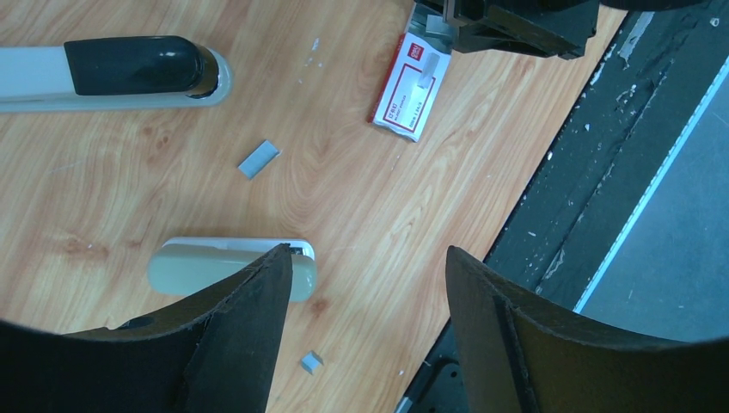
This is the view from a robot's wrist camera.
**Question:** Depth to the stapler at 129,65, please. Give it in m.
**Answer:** ~0.182 meters

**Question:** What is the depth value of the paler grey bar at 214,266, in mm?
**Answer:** ~230 millimeters

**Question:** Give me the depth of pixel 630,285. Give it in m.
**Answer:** ~0.383 meters

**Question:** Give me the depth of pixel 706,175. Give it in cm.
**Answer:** ~37.4 centimeters

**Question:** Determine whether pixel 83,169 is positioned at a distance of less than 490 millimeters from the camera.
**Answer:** Yes

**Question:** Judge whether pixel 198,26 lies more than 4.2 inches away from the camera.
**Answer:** Yes

